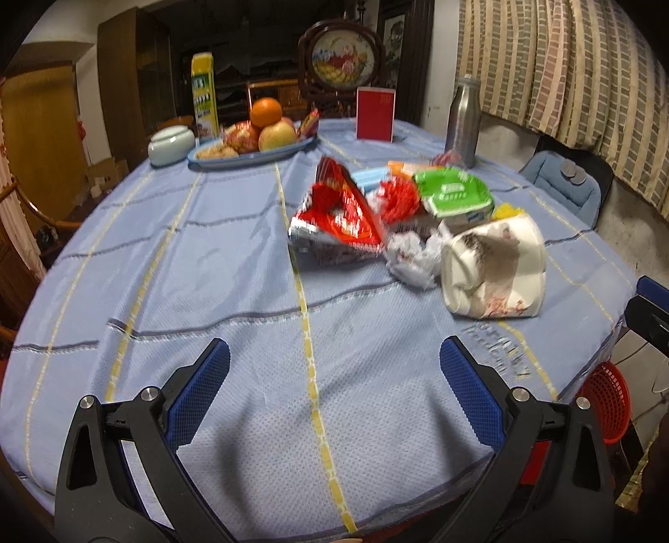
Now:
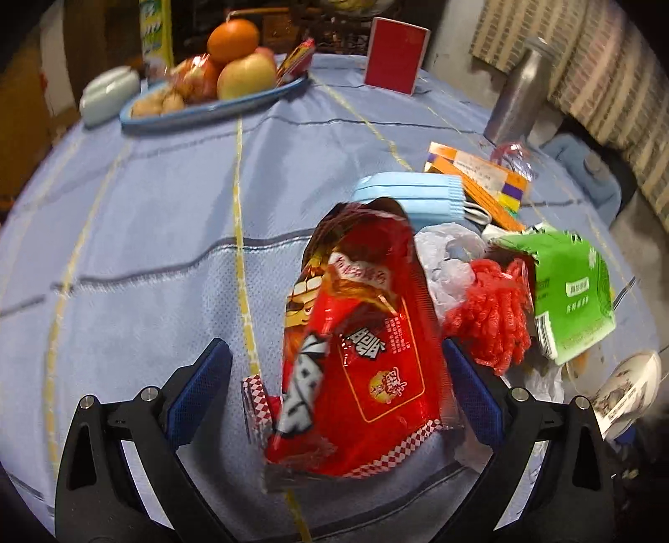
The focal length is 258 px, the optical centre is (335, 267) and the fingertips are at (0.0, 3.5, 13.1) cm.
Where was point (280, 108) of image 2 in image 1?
[300, 156]
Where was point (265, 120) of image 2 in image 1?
[291, 163]
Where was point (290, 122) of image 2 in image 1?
[307, 164]
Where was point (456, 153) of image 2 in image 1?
[403, 164]
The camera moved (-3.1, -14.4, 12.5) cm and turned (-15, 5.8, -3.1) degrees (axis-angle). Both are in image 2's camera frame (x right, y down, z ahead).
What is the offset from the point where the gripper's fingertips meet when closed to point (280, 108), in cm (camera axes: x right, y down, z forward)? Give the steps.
Same point in image 1: (300, 156)
Lens distortion: too large to triangulate
Depth: about 26.2 cm
Right of the camera: about -6.6 cm
Down from the camera: about -19.2 cm
Offset = (right, down, depth) - fingertips = (-6.6, -19.2, 26.2) - (0.0, 3.5, 13.1) = (-6.6, -22.7, 13.1) cm
Between the fingers? no
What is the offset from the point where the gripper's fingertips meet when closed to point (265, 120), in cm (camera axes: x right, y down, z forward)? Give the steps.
Same point in image 1: (291, 163)
Lens distortion: too large to triangulate
Depth: about 23.8 cm
Right of the camera: about -7.5 cm
Down from the camera: about -15.8 cm
Offset = (right, down, depth) - fingertips = (-7.5, -15.8, 23.8) - (0.0, 3.5, 13.1) = (-7.5, -19.3, 10.7) cm
Between the fingers? no
